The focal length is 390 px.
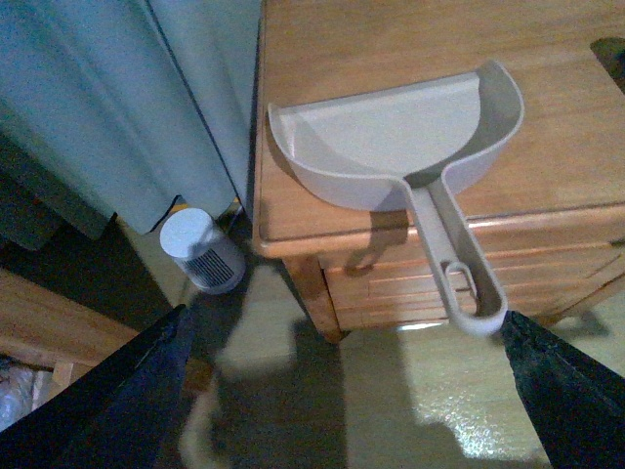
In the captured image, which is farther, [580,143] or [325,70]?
[325,70]

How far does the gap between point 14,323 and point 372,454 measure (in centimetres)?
57.3

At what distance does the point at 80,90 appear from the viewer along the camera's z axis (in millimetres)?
616

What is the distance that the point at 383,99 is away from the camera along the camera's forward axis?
40.0 cm

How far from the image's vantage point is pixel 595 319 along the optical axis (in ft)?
2.317

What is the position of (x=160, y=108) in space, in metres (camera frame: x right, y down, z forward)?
(-0.246, -0.213, 0.631)

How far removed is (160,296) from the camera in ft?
2.878

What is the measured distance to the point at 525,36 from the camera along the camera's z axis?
41.9 centimetres

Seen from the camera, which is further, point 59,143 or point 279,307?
point 279,307

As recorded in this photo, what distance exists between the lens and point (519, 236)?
339mm

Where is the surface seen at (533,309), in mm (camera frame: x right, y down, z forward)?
(342, 107, 596)

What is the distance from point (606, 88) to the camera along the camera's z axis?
36.8 centimetres

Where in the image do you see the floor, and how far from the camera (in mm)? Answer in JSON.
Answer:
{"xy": [439, 411], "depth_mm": 681}

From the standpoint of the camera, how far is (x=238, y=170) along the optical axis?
2.496ft

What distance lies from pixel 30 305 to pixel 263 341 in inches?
19.22

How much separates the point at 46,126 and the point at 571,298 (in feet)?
2.714

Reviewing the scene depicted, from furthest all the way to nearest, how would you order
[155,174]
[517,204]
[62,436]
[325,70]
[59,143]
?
[155,174]
[59,143]
[325,70]
[517,204]
[62,436]

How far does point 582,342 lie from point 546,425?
75.9 centimetres
